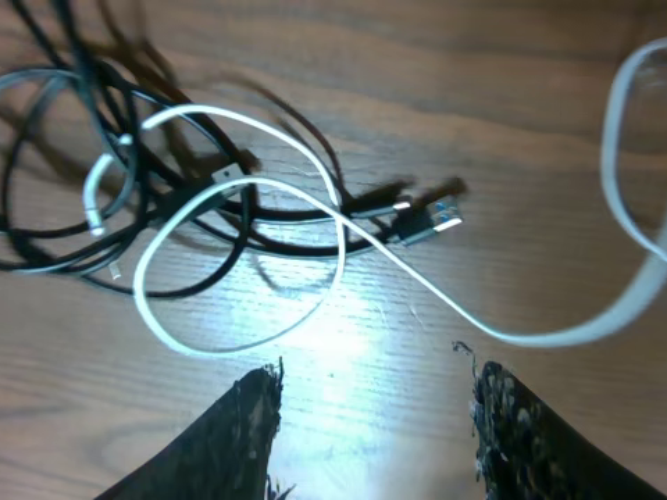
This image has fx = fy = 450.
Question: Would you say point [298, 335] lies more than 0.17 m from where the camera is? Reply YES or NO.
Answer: YES

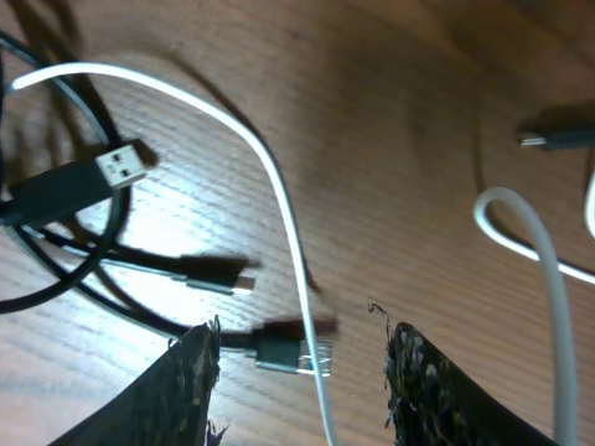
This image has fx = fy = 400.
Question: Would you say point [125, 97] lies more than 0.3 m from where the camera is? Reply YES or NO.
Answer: NO

